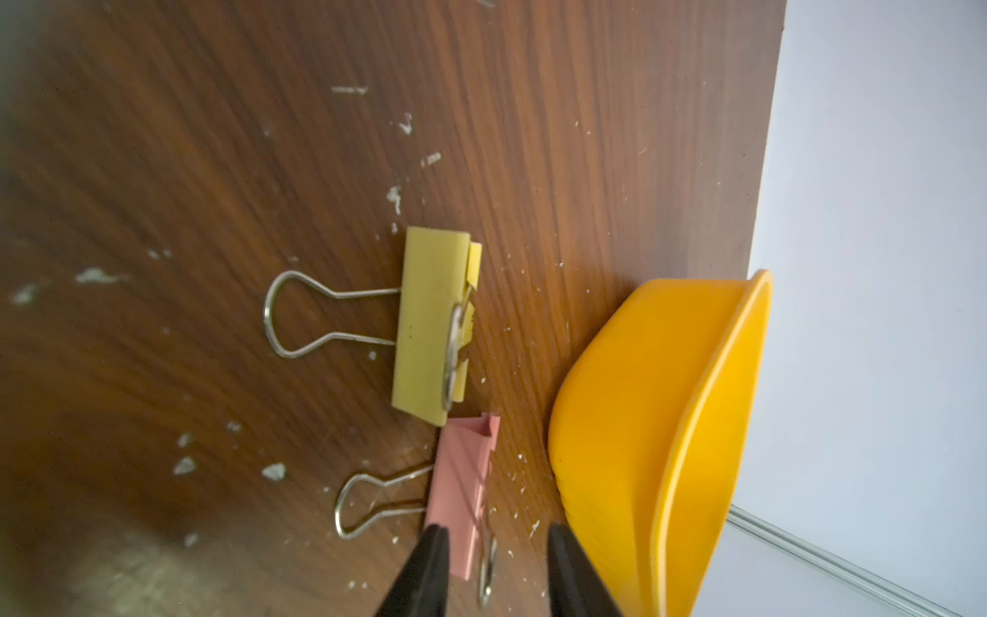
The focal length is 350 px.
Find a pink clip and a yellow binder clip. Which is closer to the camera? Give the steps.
Pink clip: at (468, 440), depth: about 12.3 cm
Yellow binder clip: at (440, 277), depth: about 9.6 cm
Depths: 9.6 < 12.3
Answer: yellow binder clip
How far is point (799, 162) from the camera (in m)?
0.40
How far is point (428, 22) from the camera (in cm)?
9.5
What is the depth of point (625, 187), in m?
0.19
